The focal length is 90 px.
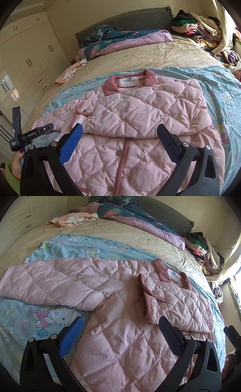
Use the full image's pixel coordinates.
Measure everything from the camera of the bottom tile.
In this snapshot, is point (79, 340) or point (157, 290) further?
point (157, 290)

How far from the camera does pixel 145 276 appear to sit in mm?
270

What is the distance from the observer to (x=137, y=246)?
0.511 m

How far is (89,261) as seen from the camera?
0.262 meters

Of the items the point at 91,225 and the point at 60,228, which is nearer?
the point at 60,228

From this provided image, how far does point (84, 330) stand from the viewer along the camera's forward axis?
0.173m

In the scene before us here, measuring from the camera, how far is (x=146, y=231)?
88.9cm

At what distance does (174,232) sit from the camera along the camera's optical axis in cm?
92.8

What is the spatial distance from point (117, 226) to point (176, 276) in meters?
0.714

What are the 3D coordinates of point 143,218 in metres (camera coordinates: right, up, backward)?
(0.303, 0.945, -0.889)

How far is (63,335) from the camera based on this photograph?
0.211 feet

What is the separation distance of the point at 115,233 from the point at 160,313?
0.594 metres

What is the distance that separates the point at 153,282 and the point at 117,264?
12.9 cm

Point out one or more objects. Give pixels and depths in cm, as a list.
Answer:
- pink quilted jacket (120,339): 16.0 cm
- floral quilt (129,212): 83.0 cm
- bed (120,232): 61.6 cm
- small peach-and-white cloth (72,220): 54.4 cm
- darker pink collar (162,271): 33.3 cm
- light blue cartoon-cat sheet (84,247): 35.5 cm

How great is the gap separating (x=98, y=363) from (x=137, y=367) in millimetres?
75

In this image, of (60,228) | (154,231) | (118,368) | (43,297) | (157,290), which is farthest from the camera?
(154,231)

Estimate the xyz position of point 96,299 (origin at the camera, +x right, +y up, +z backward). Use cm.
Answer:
(-5.2, -1.5, -19.5)

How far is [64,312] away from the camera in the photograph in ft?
0.595
